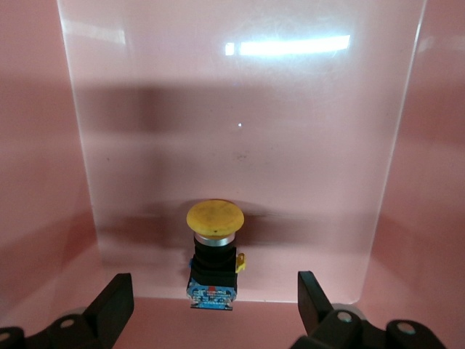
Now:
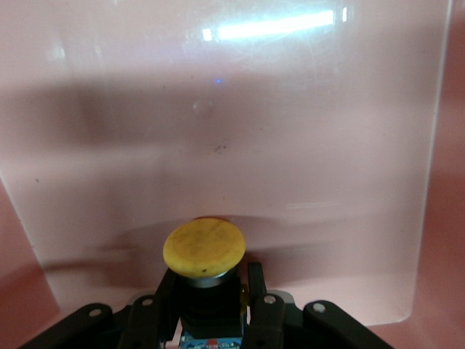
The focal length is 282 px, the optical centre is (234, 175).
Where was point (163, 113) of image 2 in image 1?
[201, 123]
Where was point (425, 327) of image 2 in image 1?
[367, 308]
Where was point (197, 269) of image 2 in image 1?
[210, 230]
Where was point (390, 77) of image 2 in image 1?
[359, 121]
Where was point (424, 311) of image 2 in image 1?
[368, 295]
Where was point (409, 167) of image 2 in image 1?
[367, 185]
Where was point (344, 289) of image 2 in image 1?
[311, 270]
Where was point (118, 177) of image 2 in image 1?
[161, 162]
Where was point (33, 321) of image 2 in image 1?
[82, 257]
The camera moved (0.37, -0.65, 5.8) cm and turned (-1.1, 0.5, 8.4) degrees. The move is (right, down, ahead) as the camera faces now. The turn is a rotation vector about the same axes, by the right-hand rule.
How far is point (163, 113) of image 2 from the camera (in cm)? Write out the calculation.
Match in image 1: (201, 123)
Lens distortion: small
With the camera's turn undone = (201, 123) rotated by (1.1, -0.5, -8.4) degrees = (191, 123)
Shift in x = 191 - 163 = 28 px
Pixels from centre = 191 - 234 = -43 px
Depth = (focal length · move right - pixels from centre · move ahead) / shift = (282 · 0.37 - (-43) · 5.8) / 28 = (104.34 - (-249.4)) / 28 = 353.74 / 28 = 12.6 cm
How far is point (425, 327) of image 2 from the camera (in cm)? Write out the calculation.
Match in image 1: (367, 308)
Lens distortion: small
With the camera's turn undone = (367, 308) rotated by (1.1, -0.5, -8.4) degrees = (380, 281)
Shift in y = 281 - 327 = -46 px
Pixels from centre = 281 - 175 = 106 px
Depth = (focal length · move down - pixels from centre · move ahead) / shift = (282 · (-0.65) - 106 · 5.8) / (-46) = (-183.3 - 614.8) / (-46) = -798.1 / (-46) = 17.4 cm
